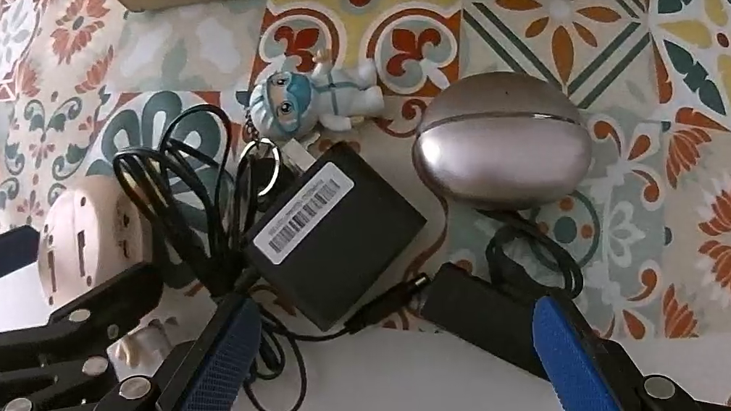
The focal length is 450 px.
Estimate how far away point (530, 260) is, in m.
0.16
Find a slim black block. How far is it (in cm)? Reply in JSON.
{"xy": [484, 320], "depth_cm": 13.4}
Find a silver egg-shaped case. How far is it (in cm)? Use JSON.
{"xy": [503, 149], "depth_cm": 14.4}
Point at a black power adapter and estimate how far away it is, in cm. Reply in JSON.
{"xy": [332, 234], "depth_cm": 14.1}
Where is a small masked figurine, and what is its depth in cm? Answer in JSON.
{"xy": [309, 102], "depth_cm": 15.9}
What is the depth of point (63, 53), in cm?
20.9
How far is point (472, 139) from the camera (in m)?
0.15
